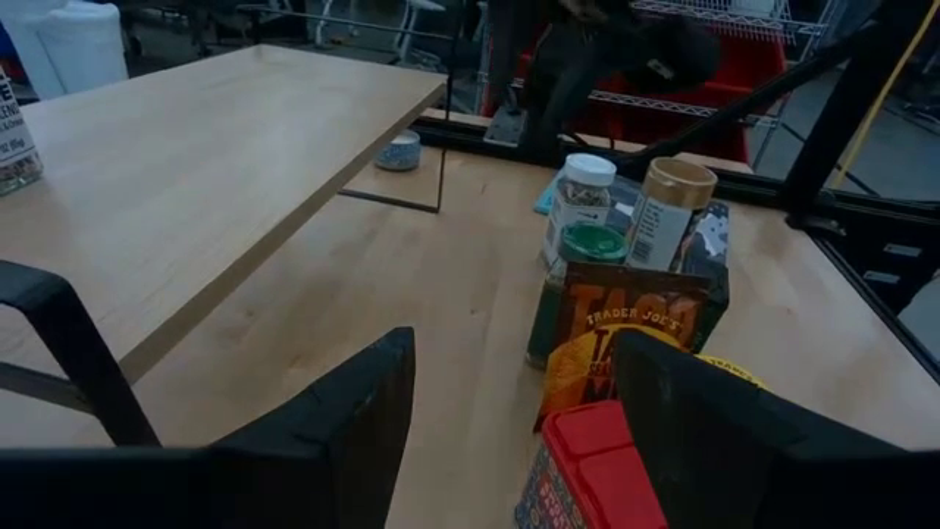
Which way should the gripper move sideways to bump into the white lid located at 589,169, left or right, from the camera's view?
Right.
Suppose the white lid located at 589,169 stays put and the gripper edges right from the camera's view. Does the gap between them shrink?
Yes.
